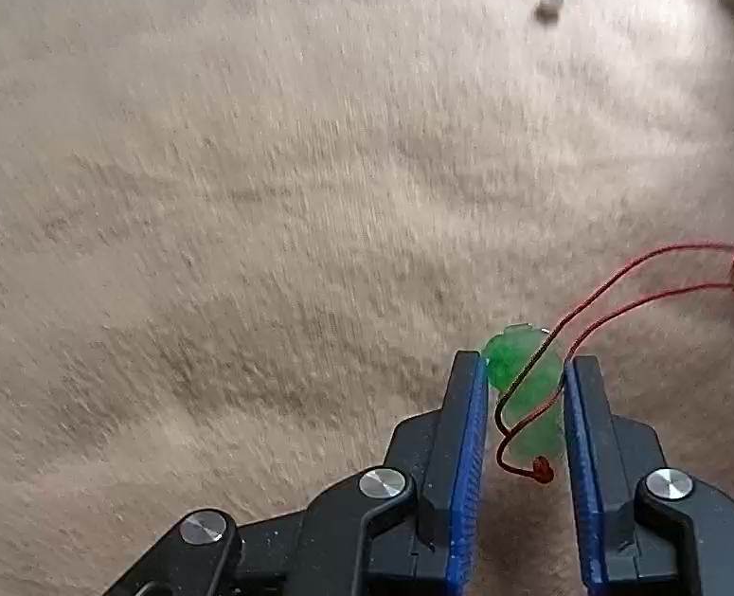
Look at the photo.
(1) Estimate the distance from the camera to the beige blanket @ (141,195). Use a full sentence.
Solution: From the lens, the beige blanket @ (141,195) is about 0.158 m away.
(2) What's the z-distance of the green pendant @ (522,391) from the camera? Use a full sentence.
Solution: The camera is separated from the green pendant @ (522,391) by 0.124 m.
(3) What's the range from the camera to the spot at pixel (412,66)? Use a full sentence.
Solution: The spot at pixel (412,66) is at a depth of 0.161 m.
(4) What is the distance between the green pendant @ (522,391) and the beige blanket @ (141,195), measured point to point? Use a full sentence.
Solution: The estimated distance from the beige blanket @ (141,195) to the green pendant @ (522,391) is 0.115 m.
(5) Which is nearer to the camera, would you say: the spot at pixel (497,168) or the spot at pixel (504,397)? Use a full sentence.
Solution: The nearer to the camera, of the spot at pixel (497,168) and the spot at pixel (504,397), is the spot at pixel (504,397).
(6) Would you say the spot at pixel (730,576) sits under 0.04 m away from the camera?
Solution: no
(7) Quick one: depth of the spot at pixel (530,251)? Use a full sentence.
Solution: The range from the camera to the spot at pixel (530,251) is 0.144 m.
